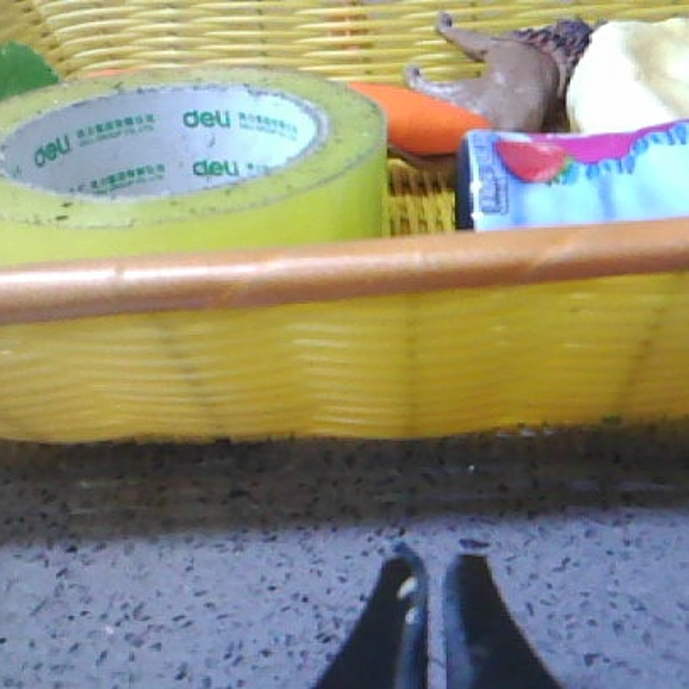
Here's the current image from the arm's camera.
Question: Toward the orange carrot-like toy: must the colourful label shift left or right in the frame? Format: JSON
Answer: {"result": "left"}

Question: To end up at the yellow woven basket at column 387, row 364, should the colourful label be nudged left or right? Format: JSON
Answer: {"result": "left"}

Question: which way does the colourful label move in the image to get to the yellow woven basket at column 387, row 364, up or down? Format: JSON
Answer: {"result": "down"}

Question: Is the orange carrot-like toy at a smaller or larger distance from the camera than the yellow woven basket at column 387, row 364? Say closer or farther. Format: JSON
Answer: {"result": "farther"}

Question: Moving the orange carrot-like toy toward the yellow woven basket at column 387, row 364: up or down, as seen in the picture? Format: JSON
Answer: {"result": "down"}

